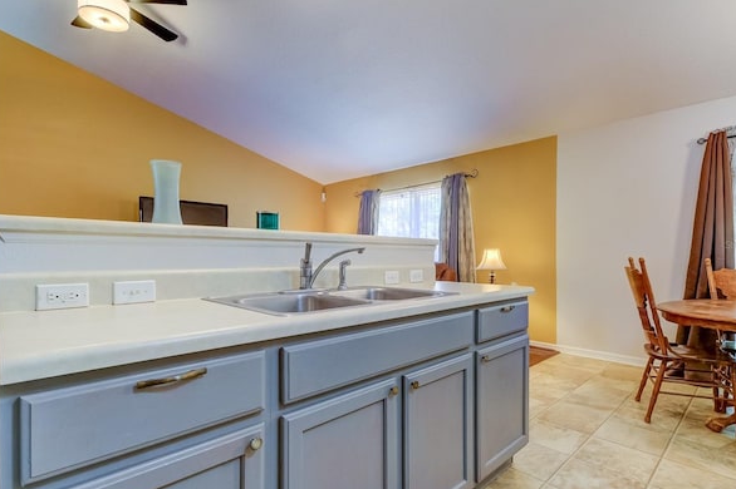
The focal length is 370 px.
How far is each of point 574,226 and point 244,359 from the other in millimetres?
4007

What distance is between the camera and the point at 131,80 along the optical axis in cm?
433

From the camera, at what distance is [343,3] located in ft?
8.54

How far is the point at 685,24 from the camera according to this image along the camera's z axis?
2416mm

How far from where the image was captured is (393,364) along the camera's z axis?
122 cm

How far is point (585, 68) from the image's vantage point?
292 centimetres

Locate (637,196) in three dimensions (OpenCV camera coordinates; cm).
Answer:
(262, -47, 356)

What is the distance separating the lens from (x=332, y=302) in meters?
1.56

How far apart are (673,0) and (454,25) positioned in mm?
1325

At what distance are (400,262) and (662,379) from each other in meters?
1.93

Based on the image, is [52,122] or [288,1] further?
[52,122]

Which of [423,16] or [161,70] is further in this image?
[161,70]

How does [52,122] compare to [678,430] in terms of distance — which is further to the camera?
[52,122]

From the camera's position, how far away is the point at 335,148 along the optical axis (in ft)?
17.1

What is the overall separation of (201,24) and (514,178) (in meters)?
3.61

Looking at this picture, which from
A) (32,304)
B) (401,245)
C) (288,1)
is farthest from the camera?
(288,1)

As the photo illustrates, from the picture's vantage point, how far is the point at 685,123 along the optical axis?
130 inches

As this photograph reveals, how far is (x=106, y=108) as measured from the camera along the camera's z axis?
14.6 feet

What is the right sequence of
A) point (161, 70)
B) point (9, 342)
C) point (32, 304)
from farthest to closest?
point (161, 70) > point (32, 304) > point (9, 342)

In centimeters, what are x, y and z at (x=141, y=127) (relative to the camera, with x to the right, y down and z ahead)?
(-292, -151, 471)

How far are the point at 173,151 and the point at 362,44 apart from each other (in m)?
3.27

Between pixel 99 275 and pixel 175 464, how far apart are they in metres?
0.72

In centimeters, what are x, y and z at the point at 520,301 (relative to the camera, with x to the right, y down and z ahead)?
(78, 29, 187)
